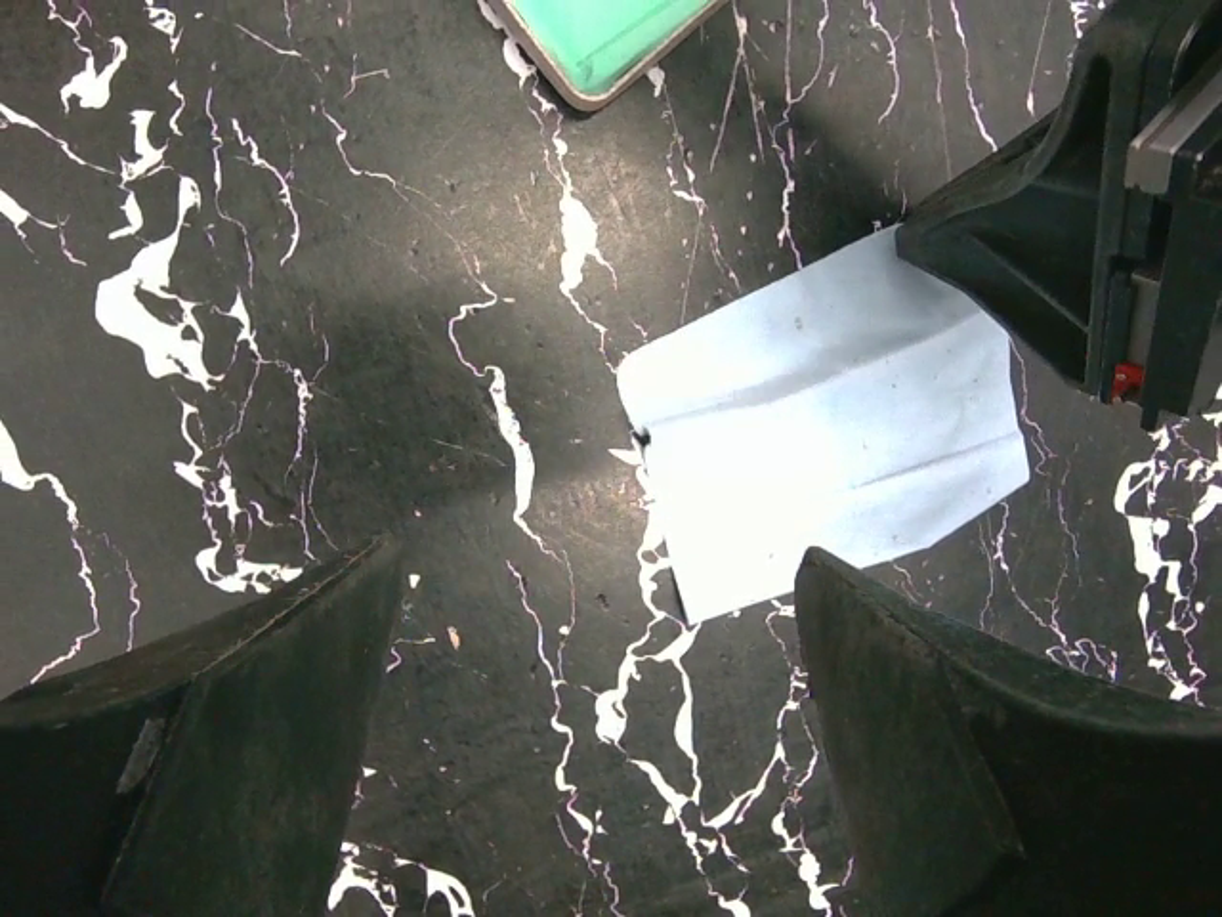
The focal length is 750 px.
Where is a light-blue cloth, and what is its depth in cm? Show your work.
Pixel: (829, 411)
Endpoints: (648, 472), (1008, 356)
Apparent size = sqrt((1008 - 648)^2 + (472 - 356)^2) = 378 px
Actual size: about 13.5 cm
Depth = focal length * actual size / apparent size = 750 * 13.5 / 378 = 26.8 cm
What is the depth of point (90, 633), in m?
0.230
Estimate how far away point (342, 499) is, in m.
0.234
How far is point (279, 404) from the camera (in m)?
0.225
